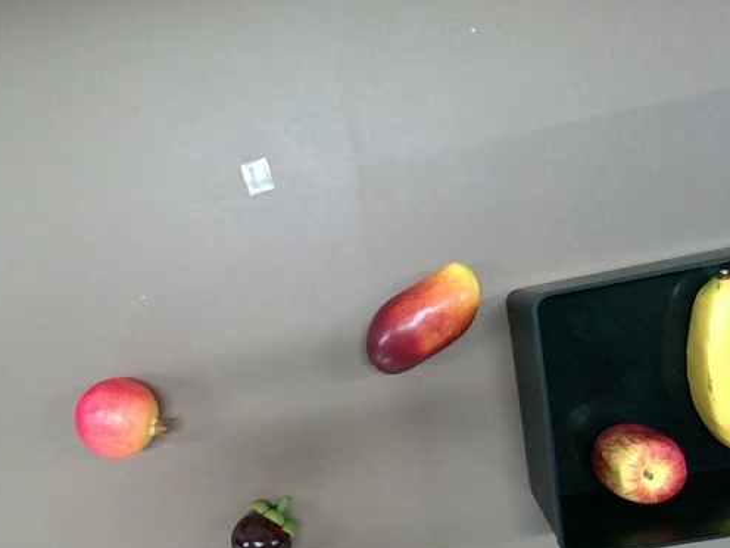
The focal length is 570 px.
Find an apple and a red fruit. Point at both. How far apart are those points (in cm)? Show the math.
Apple: at (639, 463), depth ≈ 51.2 cm
Red fruit: at (118, 420), depth ≈ 52.7 cm
Offset across the image ≈ 47.6 cm
Depth offset = 52.7 - 51.2 = 1.5 cm
Total distance = sqrt(offset across the image^2 + depth offset^2) = sqrt(47.6^2 + 1.5^2) = 47.6 cm
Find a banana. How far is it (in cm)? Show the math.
Pixel: (717, 320)
Edges: (711, 278), (725, 444)
Apparent size = sqrt((725 - 711)^2 + (444 - 278)^2) = 167 px
True size ≈ 15.7 cm
Depth = focal length * true size / apparent size = 570 * 15.7 / 167 = 53.6 cm
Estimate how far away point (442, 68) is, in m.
0.508
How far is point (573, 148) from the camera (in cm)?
51.7
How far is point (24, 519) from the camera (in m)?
0.630
